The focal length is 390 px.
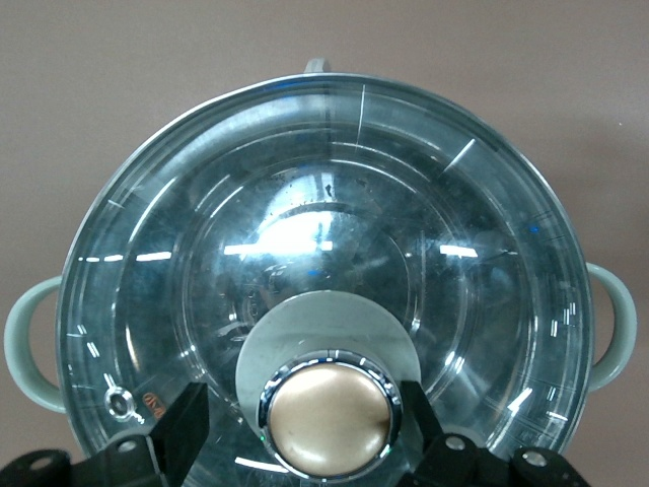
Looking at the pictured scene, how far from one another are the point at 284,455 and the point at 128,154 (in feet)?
0.85

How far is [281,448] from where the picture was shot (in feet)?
0.41

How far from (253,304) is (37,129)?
9.42 inches

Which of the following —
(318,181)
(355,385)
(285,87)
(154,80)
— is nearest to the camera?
(355,385)

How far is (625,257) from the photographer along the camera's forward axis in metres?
0.31

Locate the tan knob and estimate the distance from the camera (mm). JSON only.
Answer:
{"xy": [327, 422], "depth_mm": 123}

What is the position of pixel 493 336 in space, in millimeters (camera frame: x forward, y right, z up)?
(192, 81, -43)

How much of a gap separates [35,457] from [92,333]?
0.09m

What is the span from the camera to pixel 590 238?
31.1cm

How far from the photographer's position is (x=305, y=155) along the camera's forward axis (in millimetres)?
183

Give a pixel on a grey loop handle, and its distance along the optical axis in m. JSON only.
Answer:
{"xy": [20, 346], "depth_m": 0.194}

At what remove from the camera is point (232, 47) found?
29.1 cm

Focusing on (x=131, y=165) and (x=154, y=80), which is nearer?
(x=131, y=165)

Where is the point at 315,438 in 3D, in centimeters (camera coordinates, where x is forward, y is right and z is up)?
(12.4, -0.4, -6.0)

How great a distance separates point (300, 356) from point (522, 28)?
30.4cm

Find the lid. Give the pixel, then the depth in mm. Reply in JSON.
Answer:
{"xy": [325, 224], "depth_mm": 191}

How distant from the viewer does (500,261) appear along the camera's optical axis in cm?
18.5

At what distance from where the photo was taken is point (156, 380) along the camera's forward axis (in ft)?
0.60

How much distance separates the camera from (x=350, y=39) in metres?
0.29
